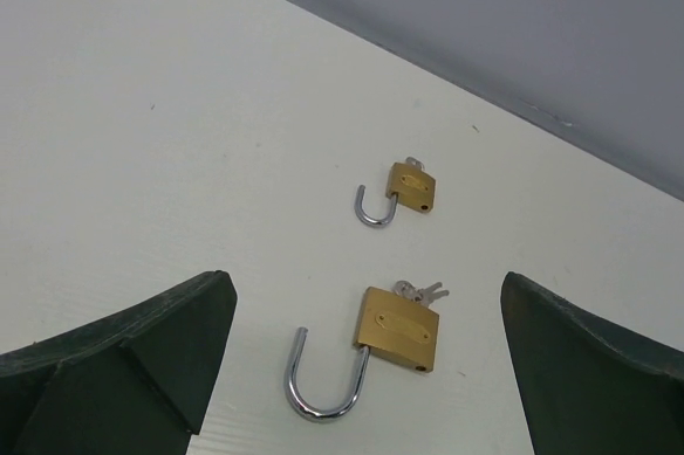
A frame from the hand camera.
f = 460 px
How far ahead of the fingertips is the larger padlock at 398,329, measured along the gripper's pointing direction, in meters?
0.084 meters.
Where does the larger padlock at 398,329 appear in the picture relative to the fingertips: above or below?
Below.
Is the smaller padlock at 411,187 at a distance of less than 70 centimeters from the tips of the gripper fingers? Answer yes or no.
Yes.
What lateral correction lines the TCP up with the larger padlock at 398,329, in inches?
Right: 0.7 inches.
